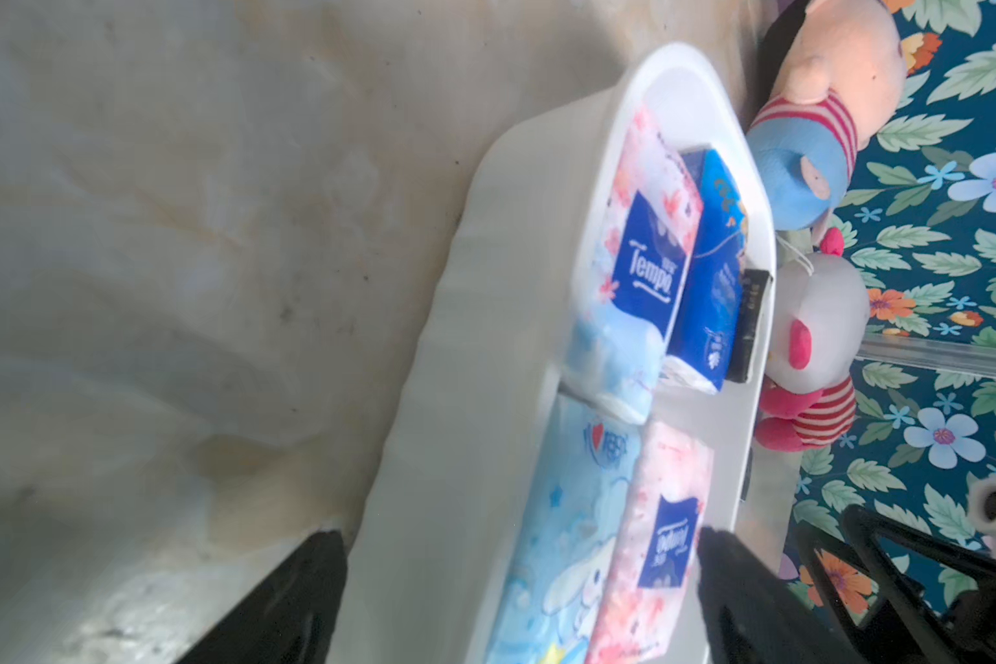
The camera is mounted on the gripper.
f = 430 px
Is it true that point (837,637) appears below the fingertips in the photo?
Yes.
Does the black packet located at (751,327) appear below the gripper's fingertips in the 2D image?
No.
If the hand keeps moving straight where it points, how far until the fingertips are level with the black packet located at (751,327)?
0.093m.
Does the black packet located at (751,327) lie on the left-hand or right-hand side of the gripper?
Right.
